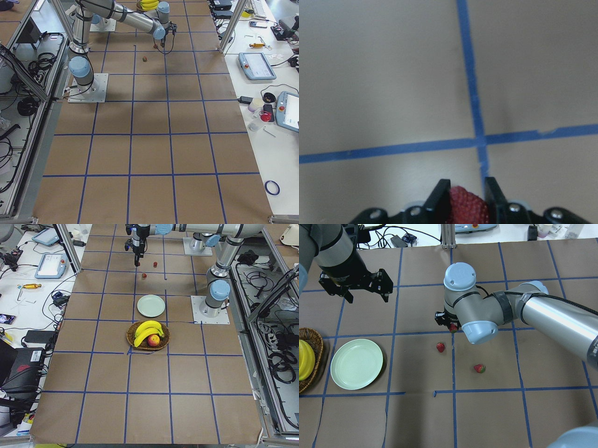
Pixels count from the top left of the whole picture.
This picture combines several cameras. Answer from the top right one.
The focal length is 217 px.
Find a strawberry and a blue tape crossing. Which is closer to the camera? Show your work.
Strawberry: at (465, 208), depth ≈ 12.7 cm
Blue tape crossing: at (480, 139), depth ≈ 20.8 cm
Comparison: 12.7 < 20.8
Closer: strawberry
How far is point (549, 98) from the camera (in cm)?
19.6
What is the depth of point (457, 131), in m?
0.21
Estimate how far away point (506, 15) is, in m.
0.19
